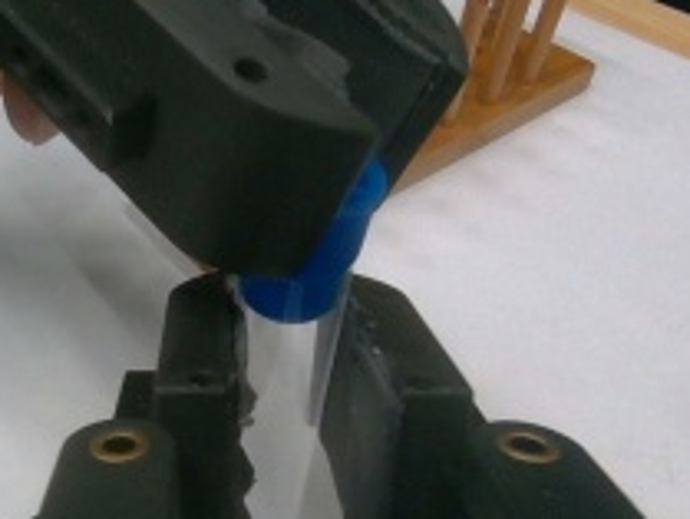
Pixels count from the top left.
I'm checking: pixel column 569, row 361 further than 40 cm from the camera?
No.

